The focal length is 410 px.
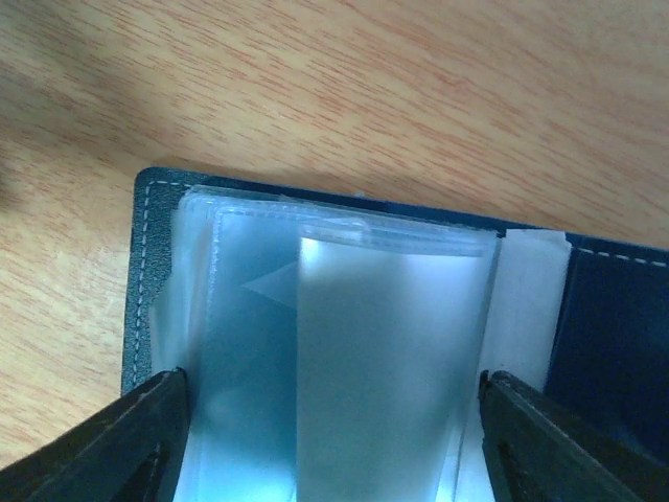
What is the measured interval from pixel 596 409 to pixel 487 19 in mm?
96

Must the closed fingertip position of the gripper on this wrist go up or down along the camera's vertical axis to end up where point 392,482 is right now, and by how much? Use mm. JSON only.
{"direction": "down", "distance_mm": 22}

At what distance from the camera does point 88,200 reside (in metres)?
0.100

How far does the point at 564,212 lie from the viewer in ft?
0.315

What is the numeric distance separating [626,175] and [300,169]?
0.248 ft

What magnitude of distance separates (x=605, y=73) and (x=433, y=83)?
1.50 inches

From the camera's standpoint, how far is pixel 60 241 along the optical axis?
0.337 ft

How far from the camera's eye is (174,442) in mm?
91

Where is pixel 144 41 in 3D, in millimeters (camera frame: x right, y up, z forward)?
(-43, 47, 93)

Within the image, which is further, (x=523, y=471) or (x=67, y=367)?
(x=67, y=367)

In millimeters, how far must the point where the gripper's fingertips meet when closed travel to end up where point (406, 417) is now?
18

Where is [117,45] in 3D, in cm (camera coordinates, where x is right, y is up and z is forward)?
(-4.9, 4.6, 9.3)

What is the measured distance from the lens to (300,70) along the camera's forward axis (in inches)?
3.65

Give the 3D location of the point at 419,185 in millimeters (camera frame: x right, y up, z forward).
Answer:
(21, 15, 96)

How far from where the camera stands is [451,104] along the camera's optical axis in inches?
3.65

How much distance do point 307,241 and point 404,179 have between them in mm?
27

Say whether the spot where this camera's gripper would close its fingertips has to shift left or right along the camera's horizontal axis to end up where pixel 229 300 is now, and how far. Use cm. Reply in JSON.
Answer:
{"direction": "left", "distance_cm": 2.4}

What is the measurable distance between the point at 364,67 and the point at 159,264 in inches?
2.65

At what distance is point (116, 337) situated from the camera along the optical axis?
0.107 m

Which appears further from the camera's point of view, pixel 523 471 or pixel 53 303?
pixel 53 303

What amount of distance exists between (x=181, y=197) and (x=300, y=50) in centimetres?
4.3

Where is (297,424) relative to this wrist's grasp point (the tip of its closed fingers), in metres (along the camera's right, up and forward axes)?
(-0.009, -0.007, 0.000)

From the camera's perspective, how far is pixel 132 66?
9.4cm

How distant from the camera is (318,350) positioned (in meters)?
0.093
